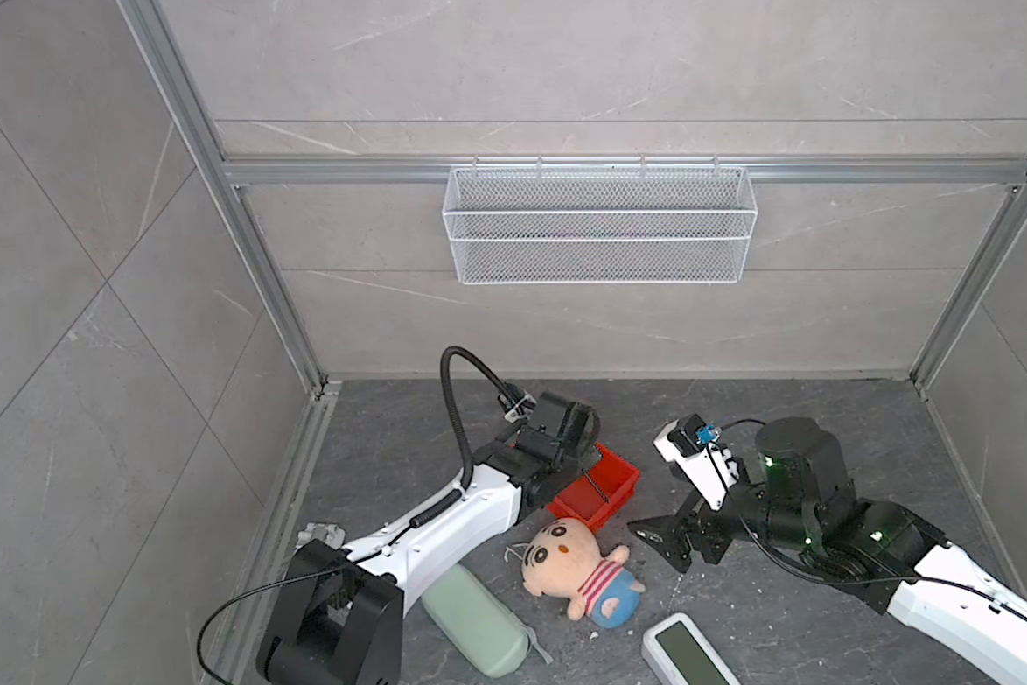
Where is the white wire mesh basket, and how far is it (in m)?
(675, 232), 0.904 m
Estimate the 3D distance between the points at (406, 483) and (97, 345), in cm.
47.2
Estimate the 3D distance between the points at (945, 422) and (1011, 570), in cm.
31.4
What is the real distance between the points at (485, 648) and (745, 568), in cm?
40.6
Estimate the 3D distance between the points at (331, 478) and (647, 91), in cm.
78.6
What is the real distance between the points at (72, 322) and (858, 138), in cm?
102.3
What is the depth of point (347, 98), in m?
0.87
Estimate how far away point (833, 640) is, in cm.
90.8
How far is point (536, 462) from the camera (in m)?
0.66
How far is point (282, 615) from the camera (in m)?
0.49
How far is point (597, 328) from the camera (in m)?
1.19
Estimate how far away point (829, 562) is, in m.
0.53
